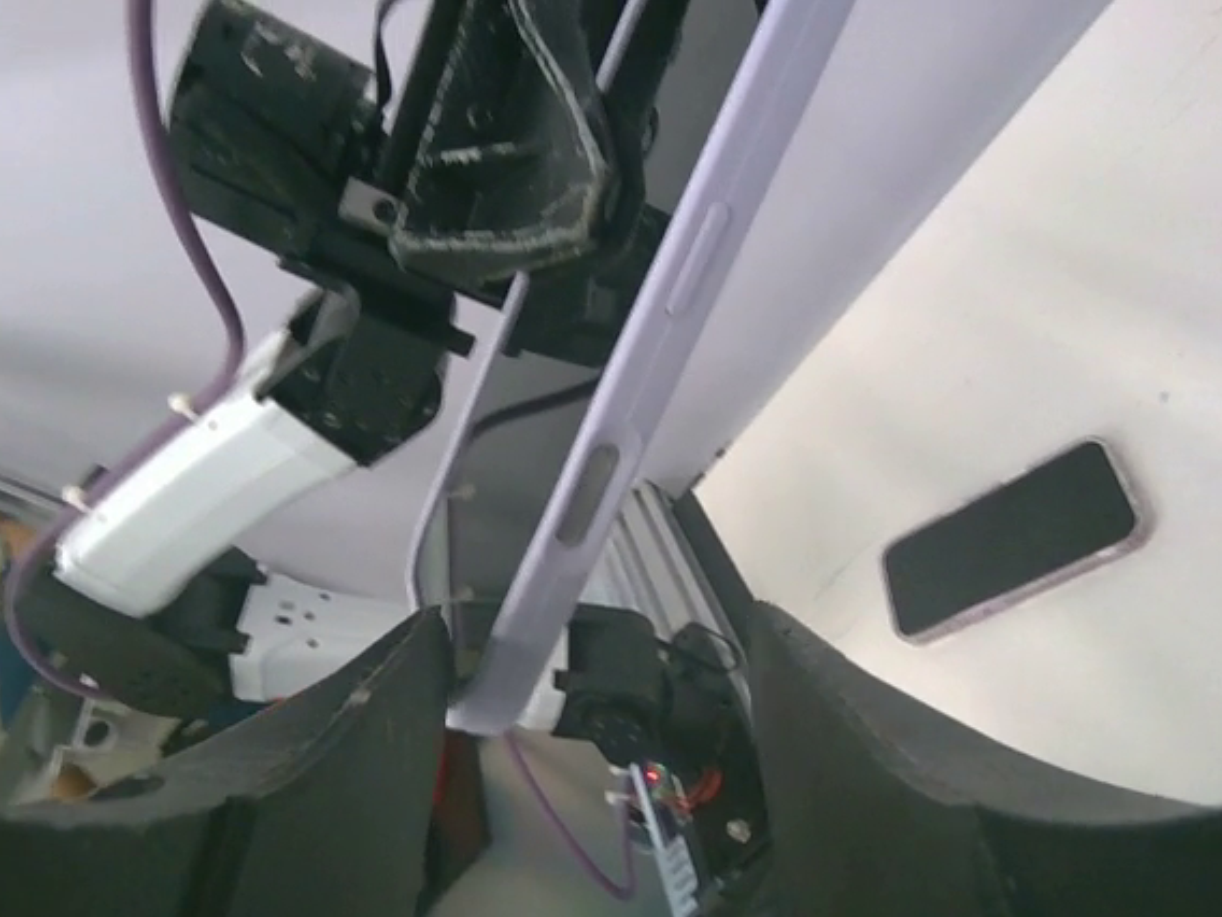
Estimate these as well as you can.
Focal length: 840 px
How long is the phone located at (1066, 517) in reality?
5.8 inches.
Quick one: depth of the phone located at (1066, 517)?
18.1 inches.
